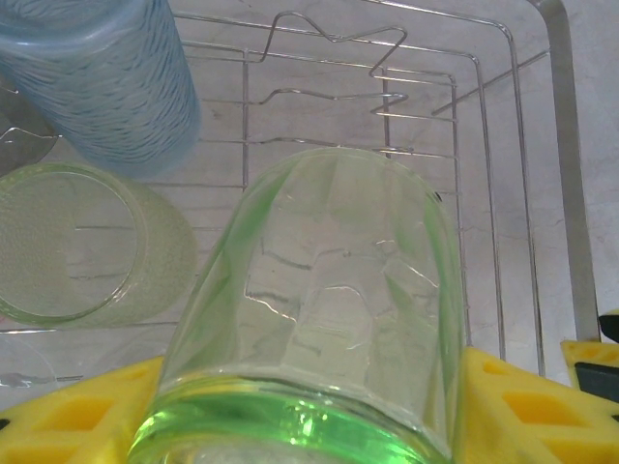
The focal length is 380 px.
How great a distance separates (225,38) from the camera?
0.969 feet

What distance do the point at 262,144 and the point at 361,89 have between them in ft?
0.33

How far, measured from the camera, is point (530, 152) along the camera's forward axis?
35.7cm

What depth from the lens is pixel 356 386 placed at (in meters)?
0.07

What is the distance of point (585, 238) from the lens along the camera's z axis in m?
0.36

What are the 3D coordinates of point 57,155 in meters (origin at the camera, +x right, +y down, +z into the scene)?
(-0.168, -0.053, 0.257)

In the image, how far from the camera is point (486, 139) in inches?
13.23

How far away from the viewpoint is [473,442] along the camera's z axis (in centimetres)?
7.5

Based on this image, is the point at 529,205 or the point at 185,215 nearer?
the point at 185,215

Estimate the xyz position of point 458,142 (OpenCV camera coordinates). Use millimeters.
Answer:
(138, -81, 338)

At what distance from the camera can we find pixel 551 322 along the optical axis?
34.2 cm

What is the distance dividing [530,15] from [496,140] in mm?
143

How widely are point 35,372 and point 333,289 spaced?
0.822ft

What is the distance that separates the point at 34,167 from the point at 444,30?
0.36 metres

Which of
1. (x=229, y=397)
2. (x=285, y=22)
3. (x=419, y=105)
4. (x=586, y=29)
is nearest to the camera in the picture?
(x=229, y=397)

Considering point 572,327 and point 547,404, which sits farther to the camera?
point 572,327

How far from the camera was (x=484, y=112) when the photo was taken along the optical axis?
0.35 m
